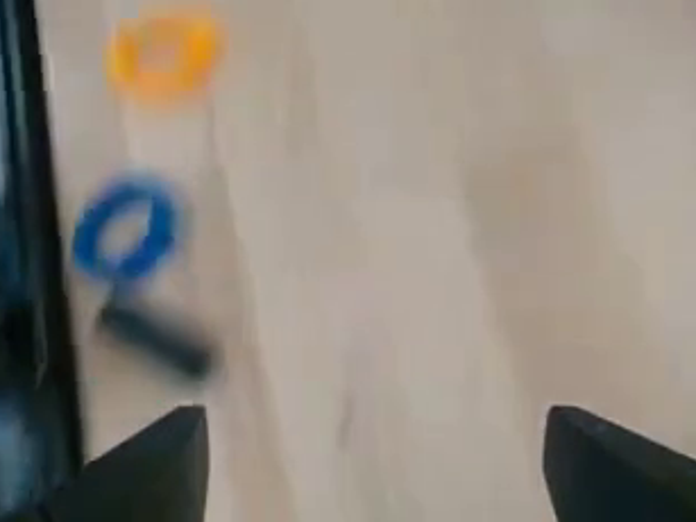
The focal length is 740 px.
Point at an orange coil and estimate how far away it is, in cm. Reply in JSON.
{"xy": [162, 53], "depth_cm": 35.1}
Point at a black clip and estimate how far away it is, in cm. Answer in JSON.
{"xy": [150, 337], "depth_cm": 30.7}
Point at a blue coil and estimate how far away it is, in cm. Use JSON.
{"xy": [128, 232], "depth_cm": 33.8}
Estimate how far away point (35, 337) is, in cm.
32.9
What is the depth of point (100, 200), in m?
0.34
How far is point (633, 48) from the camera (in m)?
0.26
